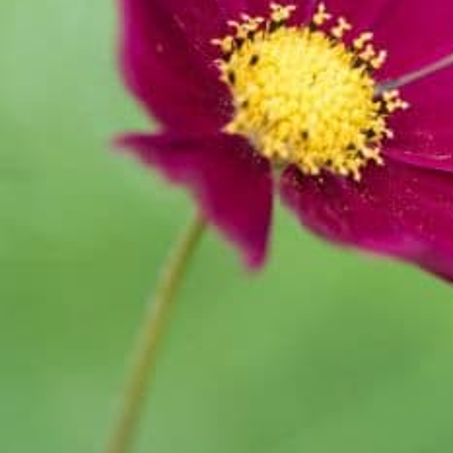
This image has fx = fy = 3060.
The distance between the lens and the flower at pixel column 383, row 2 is 11.0 inches.
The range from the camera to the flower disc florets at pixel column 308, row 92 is 10.7 inches.
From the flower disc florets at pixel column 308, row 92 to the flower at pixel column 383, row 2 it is 0.5 inches.
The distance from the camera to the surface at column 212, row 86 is 10.8 inches.
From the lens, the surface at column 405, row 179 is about 10.8 inches away.
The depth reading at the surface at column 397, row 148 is 11.0 inches.
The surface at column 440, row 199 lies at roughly 10.6 inches from the camera.
